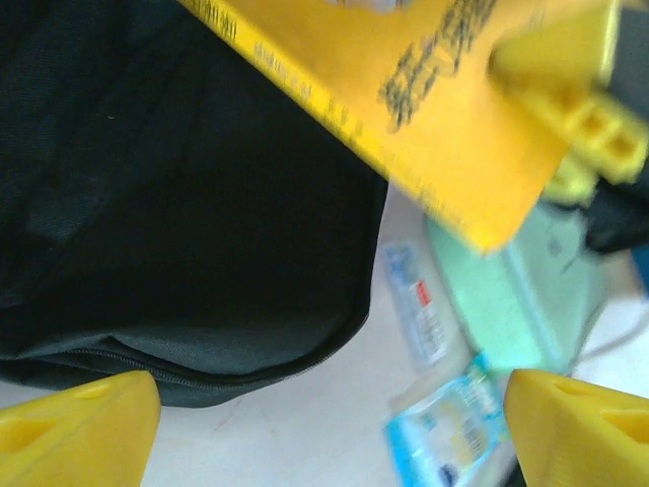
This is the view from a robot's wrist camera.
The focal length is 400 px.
distance from the black backpack @ (184, 232) to pixel (301, 112) is roughly 14.2 centimetres
Weighing the black backpack @ (184, 232) against pixel (377, 322) for camera distance, the nearer is the black backpack @ (184, 232).
Between pixel (19, 427) and pixel (496, 324), the nearer to the camera turns out to be pixel (19, 427).
